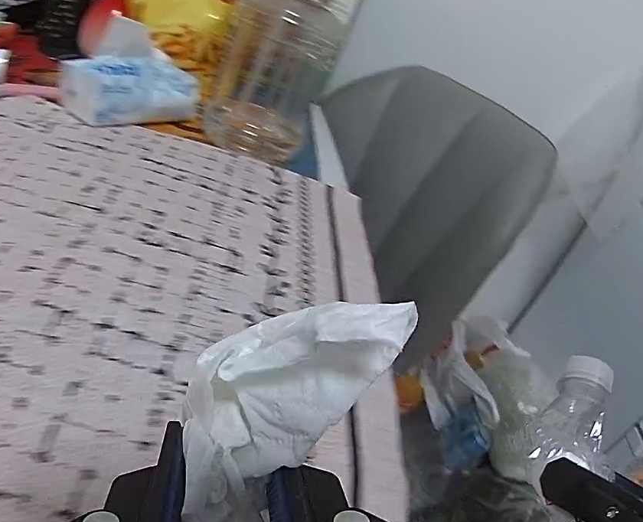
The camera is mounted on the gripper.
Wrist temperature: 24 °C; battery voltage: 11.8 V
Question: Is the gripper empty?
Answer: No, it is holding a crumpled white tissue.

Question: depth of the spot at column 585, row 370
Answer: 21.1 cm

Question: Is the tissue pack seen at column 123, row 87 farther from the camera than the crumpled white tissue seen at column 299, row 378, or is it the other way around?
Answer: the tissue pack

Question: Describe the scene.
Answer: A gripper holds a crumpled white tissue near the edge of a table covered with a pale, dark-patterned cloth. A tissue pack, a clear container and a yellow package sit at the far end of the table. A grey chair stands beside it, with plastic bags and a clear bottle at the lower right.

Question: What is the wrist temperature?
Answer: 24 °C

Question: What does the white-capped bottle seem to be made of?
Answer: Clear plastic

